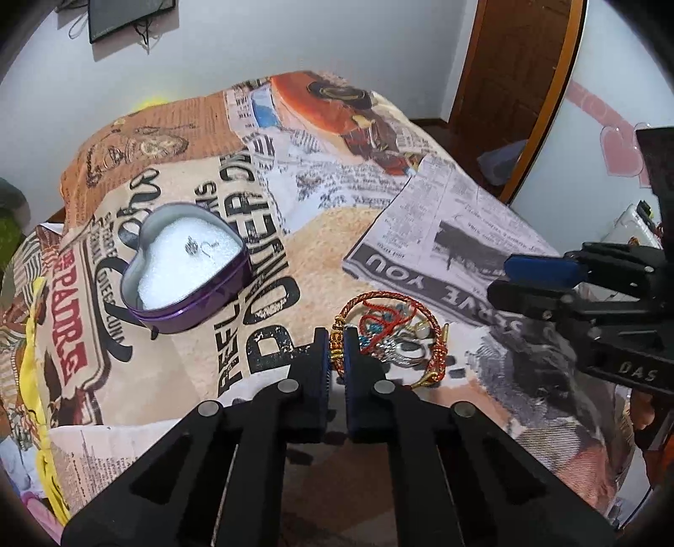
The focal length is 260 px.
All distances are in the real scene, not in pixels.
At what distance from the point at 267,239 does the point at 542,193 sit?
1.239 m

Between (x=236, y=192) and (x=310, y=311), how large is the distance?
0.158m

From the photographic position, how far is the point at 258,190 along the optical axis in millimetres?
253

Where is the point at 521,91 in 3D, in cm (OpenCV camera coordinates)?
(120.0, -117.1, 104.8)

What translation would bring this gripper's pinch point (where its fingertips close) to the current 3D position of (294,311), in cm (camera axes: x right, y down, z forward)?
(-2.4, -1.2, 1.4)

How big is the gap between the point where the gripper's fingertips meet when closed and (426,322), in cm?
5.2

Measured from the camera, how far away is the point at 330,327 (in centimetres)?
14.1

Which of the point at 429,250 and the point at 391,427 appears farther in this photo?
the point at 429,250

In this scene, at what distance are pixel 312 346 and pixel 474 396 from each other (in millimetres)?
90

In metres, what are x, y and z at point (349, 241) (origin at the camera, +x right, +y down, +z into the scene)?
(0.008, -0.022, 0.188)

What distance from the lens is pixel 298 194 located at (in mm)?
253

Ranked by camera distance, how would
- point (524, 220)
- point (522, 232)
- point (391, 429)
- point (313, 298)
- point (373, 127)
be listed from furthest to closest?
point (524, 220)
point (373, 127)
point (522, 232)
point (313, 298)
point (391, 429)

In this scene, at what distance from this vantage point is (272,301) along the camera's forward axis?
0.151 metres

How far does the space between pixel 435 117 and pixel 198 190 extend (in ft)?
7.287

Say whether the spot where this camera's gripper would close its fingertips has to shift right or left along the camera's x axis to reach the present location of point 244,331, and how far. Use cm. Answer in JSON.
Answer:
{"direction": "left", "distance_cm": 5.4}

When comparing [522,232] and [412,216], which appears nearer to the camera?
[412,216]

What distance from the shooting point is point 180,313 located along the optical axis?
144mm

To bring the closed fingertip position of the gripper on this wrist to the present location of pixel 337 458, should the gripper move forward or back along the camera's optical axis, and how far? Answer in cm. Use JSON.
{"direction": "back", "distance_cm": 4.0}

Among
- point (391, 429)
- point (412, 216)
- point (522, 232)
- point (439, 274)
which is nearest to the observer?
point (391, 429)

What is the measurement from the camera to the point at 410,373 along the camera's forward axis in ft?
0.402

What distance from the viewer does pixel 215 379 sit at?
0.442ft

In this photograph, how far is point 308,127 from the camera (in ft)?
1.583

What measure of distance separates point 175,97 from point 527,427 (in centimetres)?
144.2

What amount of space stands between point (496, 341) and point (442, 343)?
4.2 cm

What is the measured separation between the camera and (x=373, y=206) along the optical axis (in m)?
0.230

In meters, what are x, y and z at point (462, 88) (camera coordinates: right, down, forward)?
(0.965, -1.412, 1.454)
